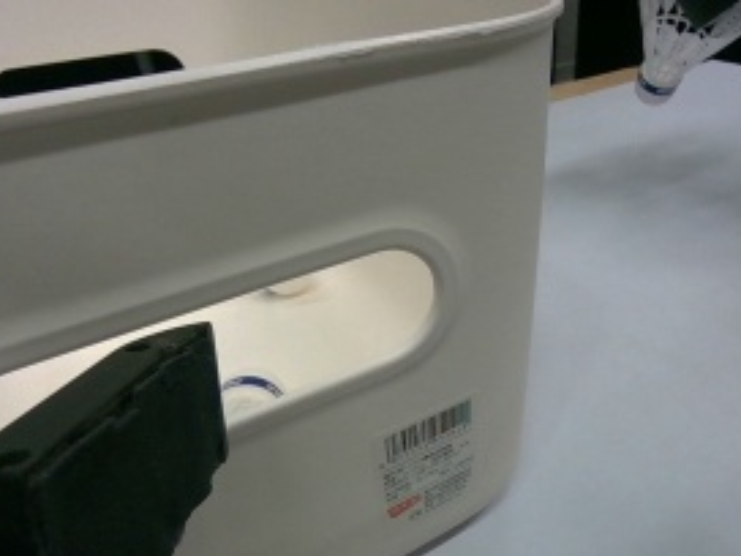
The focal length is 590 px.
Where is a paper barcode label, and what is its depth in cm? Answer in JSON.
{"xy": [426, 451], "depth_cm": 15.4}
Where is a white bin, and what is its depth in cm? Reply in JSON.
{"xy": [99, 208], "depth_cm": 8.4}
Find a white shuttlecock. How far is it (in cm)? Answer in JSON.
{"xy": [679, 44], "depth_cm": 33.1}
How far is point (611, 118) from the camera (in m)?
0.508
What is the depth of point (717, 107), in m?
0.519
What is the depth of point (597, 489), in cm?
20.4
